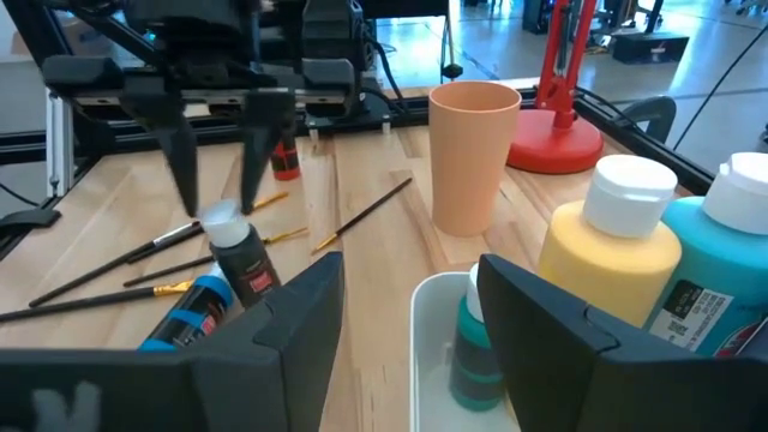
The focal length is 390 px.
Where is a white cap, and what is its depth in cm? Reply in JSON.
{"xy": [630, 193], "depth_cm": 13.9}
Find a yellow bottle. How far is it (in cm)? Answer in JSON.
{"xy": [609, 258], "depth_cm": 14.6}
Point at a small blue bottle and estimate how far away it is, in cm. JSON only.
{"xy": [711, 310], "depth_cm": 15.6}
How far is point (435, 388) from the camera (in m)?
0.252
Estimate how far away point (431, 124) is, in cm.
33.6
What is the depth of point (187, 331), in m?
0.266
